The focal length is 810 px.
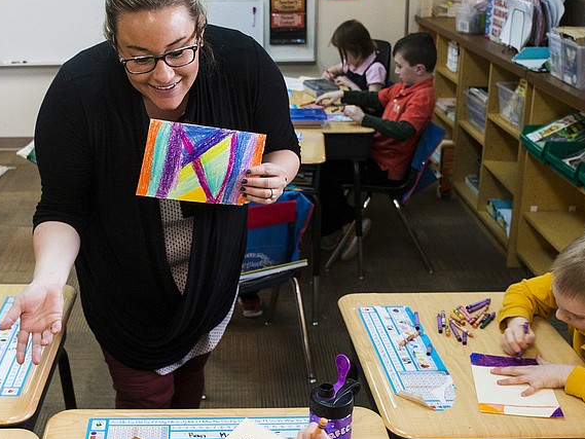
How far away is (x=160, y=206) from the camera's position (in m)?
1.69

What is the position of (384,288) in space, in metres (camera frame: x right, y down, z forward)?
(0.40, 0.31, 3.74)

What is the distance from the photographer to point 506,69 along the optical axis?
401cm

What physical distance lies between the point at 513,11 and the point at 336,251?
1.46 metres

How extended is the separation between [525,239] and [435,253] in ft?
1.43

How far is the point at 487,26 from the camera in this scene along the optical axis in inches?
180

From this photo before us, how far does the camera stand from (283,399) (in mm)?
2863

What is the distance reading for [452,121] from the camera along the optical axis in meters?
5.02

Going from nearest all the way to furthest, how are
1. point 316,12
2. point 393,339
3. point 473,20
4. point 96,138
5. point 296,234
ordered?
point 96,138 < point 393,339 < point 296,234 < point 473,20 < point 316,12

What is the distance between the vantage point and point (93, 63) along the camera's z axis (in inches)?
62.9

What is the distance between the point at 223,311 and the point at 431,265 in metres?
2.25

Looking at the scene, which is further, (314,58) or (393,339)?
(314,58)

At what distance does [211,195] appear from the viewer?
1.66 meters

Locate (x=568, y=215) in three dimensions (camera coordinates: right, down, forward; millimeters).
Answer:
(1221, -18, 3845)

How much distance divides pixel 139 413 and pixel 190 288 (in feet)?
0.93

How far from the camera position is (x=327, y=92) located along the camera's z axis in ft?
13.9

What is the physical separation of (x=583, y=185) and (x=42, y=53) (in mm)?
3847

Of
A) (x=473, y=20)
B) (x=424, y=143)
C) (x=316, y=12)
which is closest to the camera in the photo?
(x=424, y=143)

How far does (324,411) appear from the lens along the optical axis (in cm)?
126

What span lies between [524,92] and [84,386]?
7.69 feet

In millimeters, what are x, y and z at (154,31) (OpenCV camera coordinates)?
(-245, -335, 1425)

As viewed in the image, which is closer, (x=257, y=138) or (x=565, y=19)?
(x=257, y=138)

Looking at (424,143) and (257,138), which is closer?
(257,138)
